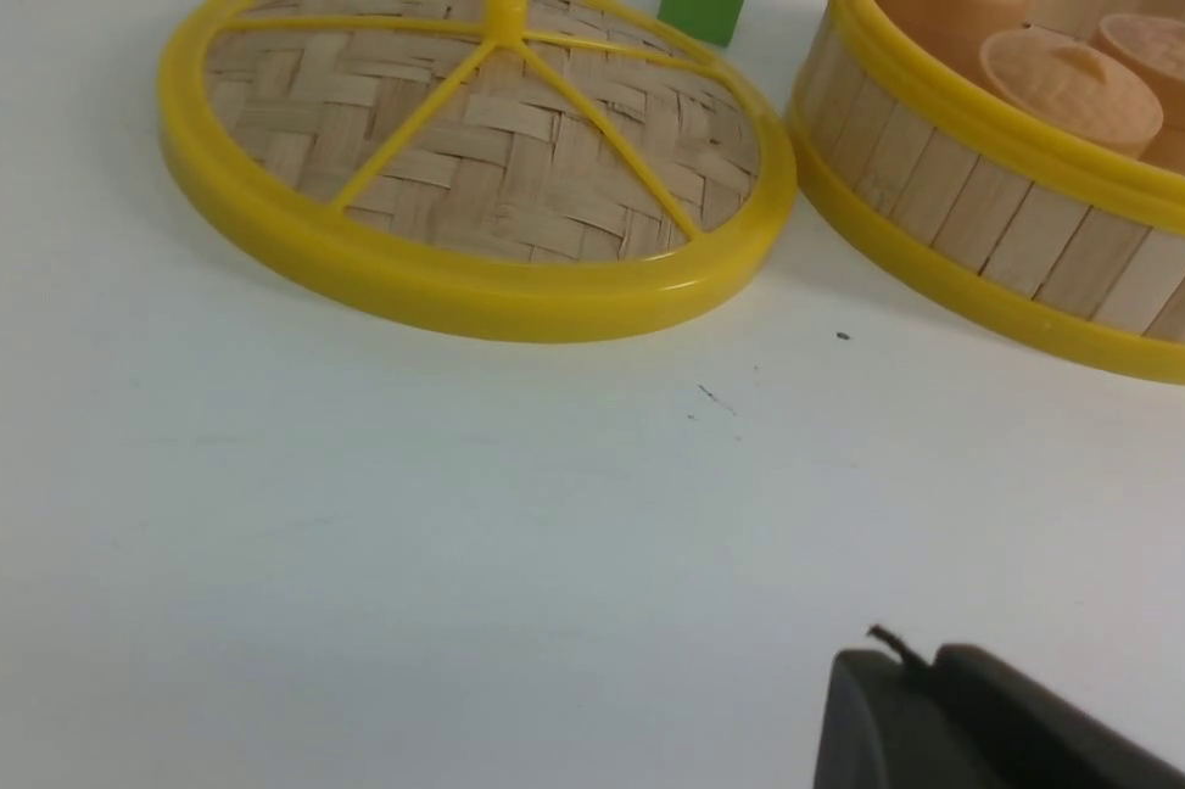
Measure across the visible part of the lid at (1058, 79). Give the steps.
Physical size ~ 6.1 cm
Edge pixels: (984, 42), (1158, 129)
Apparent size = sqrt((1158 - 984)**2 + (129 - 42)**2) = 195 px
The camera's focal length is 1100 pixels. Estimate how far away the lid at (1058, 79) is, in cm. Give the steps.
Distance from the camera = focal length * physical size / apparent size = 1100 * 6.1 / 195 = 34.4 cm
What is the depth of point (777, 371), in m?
0.334
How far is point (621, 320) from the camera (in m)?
0.329
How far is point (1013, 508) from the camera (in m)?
0.307
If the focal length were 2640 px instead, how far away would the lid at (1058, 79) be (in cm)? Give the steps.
Distance from the camera = focal length * physical size / apparent size = 2640 * 6.1 / 195 = 82.6 cm
